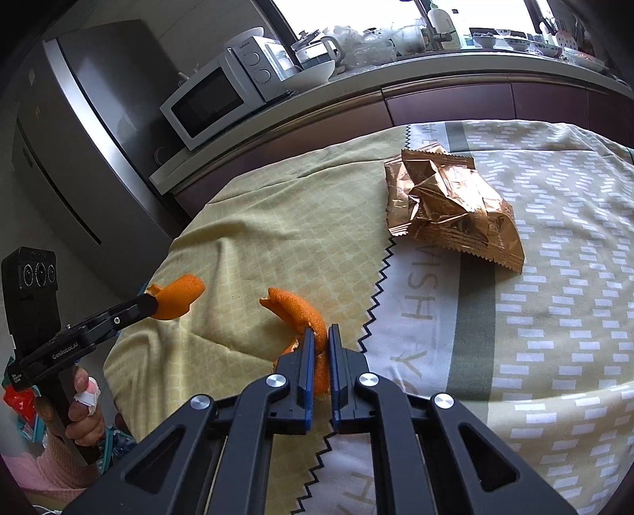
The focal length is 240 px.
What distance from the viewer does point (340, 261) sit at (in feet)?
0.585

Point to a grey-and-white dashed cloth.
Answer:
[554, 301]

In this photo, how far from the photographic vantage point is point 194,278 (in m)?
0.186

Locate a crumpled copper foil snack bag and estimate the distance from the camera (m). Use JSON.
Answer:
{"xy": [451, 206], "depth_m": 0.124}

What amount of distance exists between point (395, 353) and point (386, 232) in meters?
0.094

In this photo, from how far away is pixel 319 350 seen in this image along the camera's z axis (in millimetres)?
114

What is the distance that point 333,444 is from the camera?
9.9 centimetres

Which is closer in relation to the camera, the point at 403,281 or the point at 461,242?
the point at 461,242

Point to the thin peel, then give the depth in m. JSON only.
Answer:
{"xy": [301, 313], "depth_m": 0.134}

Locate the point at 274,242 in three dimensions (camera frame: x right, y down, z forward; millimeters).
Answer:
(-43, -31, 230)

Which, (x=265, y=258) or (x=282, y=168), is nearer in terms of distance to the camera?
(x=265, y=258)

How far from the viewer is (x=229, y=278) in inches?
8.75

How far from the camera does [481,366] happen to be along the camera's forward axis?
3.61 inches

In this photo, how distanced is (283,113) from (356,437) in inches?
23.89

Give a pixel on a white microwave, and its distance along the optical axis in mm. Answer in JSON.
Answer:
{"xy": [222, 99], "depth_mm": 607}

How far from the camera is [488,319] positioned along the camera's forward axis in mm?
104

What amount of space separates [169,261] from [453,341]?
1.282 feet

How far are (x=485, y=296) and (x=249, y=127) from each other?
0.614 metres

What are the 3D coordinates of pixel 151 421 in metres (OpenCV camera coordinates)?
(-0.148, 0.131, 0.149)

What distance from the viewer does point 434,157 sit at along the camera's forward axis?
0.163 metres

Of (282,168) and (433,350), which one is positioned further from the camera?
(282,168)
